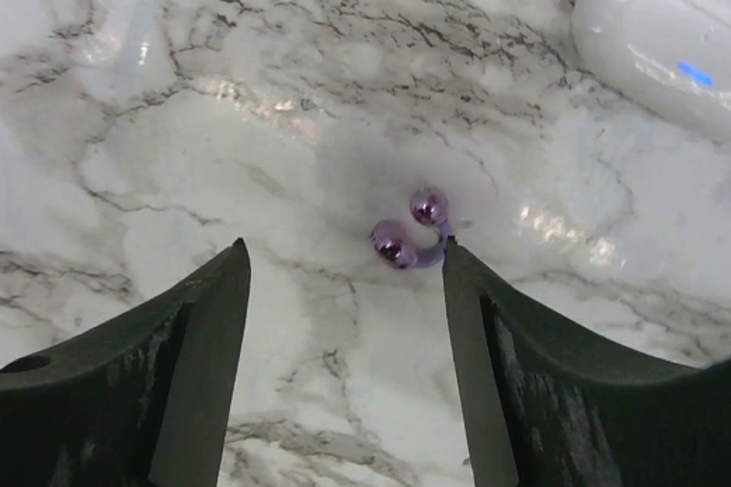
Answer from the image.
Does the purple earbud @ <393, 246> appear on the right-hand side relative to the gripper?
Yes.

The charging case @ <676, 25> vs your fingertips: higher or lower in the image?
The charging case @ <676, 25> is higher in the image.

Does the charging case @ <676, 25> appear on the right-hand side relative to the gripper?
Yes.

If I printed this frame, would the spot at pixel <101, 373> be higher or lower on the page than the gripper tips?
In the frame, the spot at pixel <101, 373> appears lower than the gripper tips.

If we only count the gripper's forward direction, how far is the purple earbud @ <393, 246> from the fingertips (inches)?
1 inch.

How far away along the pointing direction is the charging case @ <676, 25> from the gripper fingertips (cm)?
4 centimeters.

